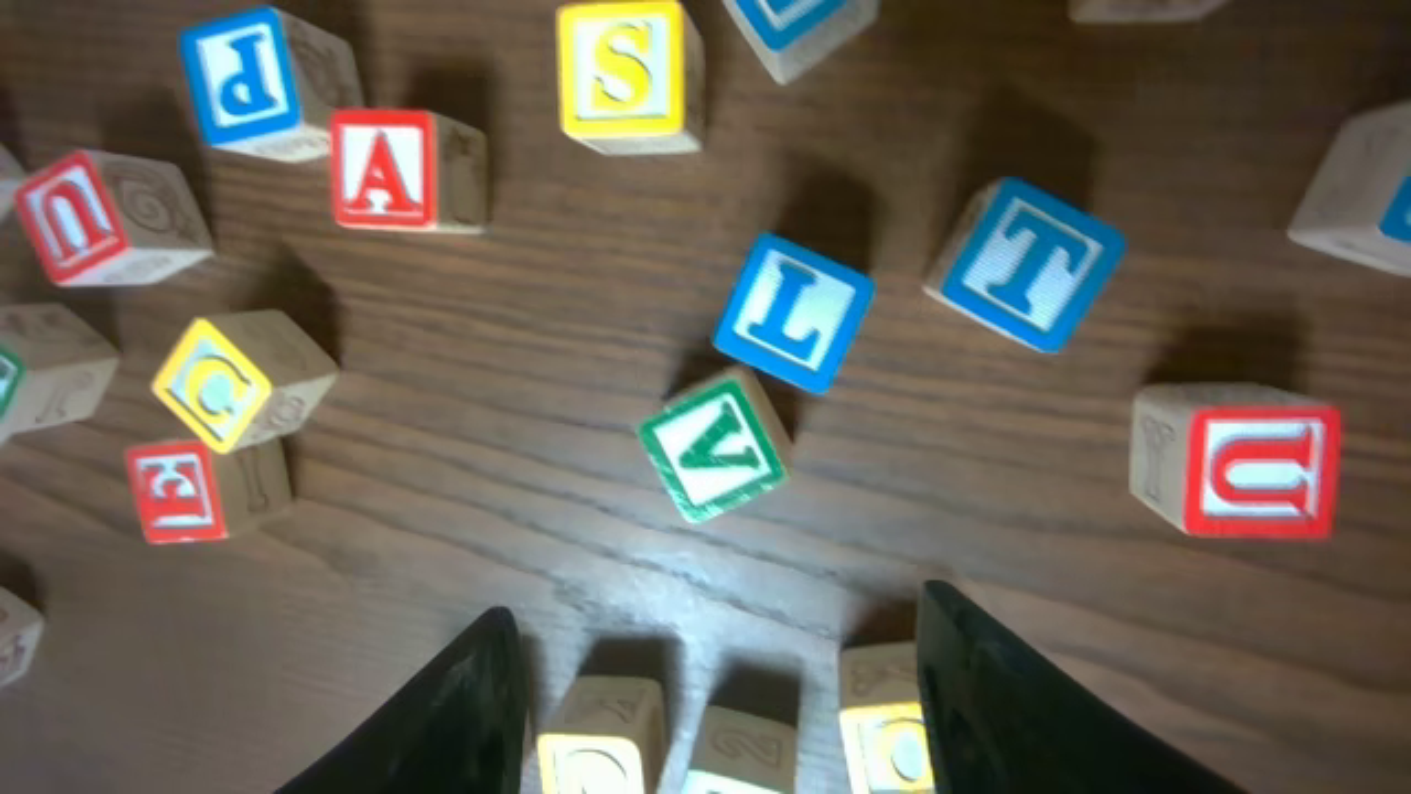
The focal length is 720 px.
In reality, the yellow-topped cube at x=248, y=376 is 0.04 m wide.
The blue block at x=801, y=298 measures 0.03 m across.
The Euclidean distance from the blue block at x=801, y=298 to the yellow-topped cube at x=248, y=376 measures 0.15 m.
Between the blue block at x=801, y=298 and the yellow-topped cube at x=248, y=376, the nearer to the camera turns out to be the blue block.
